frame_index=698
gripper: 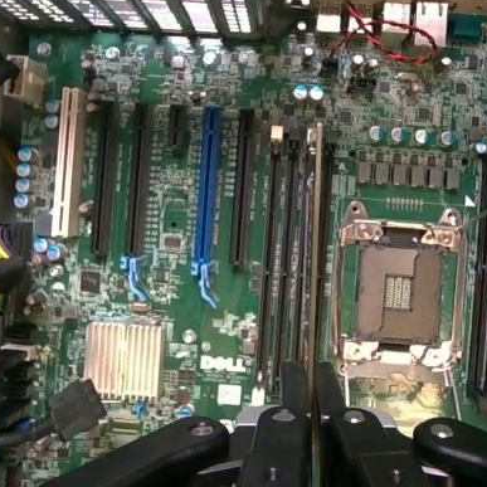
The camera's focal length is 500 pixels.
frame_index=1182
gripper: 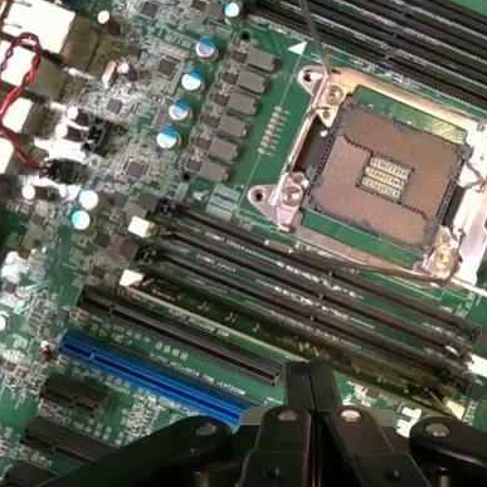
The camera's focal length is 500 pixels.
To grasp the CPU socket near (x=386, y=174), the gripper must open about 0.058 meters.
